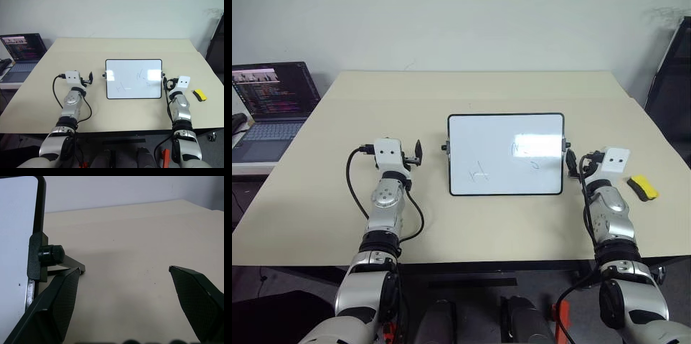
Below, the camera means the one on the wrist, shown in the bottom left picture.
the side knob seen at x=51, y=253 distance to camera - 9 centimetres
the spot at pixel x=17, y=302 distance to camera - 9 centimetres
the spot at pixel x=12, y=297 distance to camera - 9 centimetres
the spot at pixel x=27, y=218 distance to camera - 11 centimetres
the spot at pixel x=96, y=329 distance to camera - 13 centimetres
